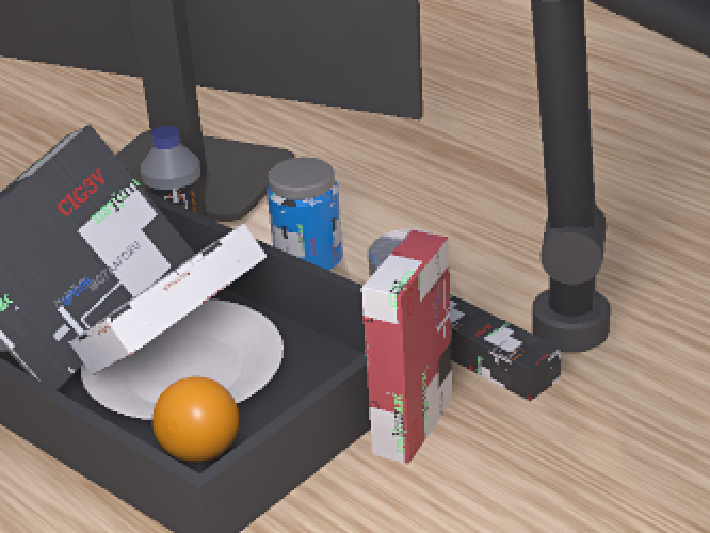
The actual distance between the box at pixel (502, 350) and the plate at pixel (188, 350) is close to thirty-two centimetres.
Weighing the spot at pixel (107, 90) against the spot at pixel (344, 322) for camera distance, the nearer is the spot at pixel (344, 322).
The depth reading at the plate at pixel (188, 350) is one hundred thirty-nine centimetres.
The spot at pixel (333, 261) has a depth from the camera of one hundred fifty centimetres.
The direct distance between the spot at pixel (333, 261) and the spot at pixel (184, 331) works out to nineteen centimetres.
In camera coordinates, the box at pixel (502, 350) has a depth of one hundred thirty-one centimetres.
